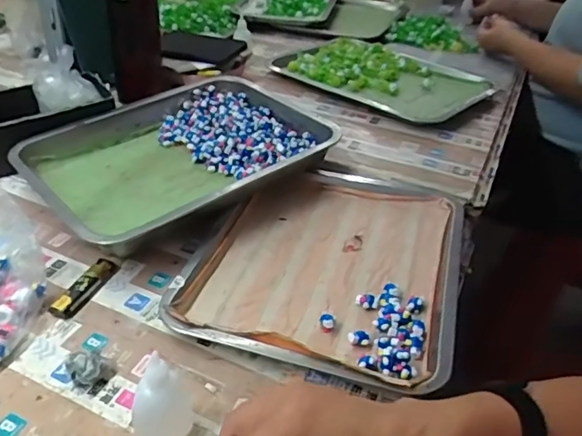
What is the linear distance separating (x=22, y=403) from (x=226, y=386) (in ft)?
0.534

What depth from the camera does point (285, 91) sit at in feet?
2.721

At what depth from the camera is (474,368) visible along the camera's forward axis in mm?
1526

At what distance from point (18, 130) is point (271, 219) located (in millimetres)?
334

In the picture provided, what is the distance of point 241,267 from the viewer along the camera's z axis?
562 mm

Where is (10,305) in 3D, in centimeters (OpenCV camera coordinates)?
(-25.2, 7.9, 48.4)

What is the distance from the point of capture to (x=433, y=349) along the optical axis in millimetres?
486

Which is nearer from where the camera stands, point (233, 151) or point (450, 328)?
point (450, 328)

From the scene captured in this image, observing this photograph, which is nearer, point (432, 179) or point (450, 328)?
point (450, 328)

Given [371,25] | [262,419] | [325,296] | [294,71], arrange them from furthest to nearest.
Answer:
1. [371,25]
2. [294,71]
3. [325,296]
4. [262,419]

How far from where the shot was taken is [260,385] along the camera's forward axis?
453mm

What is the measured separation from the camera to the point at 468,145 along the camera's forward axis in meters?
0.741

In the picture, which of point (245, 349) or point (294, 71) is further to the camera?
point (294, 71)

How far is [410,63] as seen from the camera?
905 millimetres

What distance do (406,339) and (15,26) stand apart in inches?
30.21

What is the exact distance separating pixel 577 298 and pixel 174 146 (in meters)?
1.139

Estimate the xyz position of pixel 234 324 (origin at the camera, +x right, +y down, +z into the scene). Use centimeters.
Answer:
(-5.2, 9.8, 49.8)

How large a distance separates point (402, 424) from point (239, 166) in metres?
0.399

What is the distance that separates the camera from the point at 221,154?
0.671 metres

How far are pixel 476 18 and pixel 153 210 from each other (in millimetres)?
793

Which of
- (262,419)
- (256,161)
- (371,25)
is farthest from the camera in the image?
(371,25)

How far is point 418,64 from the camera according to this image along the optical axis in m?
0.911

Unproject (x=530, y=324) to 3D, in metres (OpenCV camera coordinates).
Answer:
(0.622, 0.277, 1.448)
